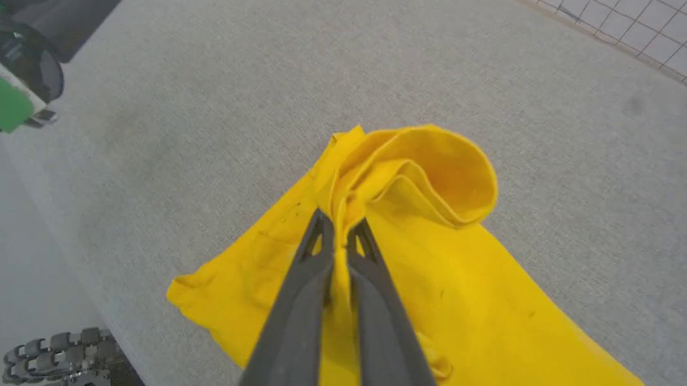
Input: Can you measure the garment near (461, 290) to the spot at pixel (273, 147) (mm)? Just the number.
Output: 169
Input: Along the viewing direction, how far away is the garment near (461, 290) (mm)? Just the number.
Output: 186
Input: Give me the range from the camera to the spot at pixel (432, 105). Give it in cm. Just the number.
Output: 25.9
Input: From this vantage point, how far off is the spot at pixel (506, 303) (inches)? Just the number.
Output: 7.5
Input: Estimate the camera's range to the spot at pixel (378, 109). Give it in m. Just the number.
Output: 0.260
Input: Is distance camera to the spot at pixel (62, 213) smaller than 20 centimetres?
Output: No.
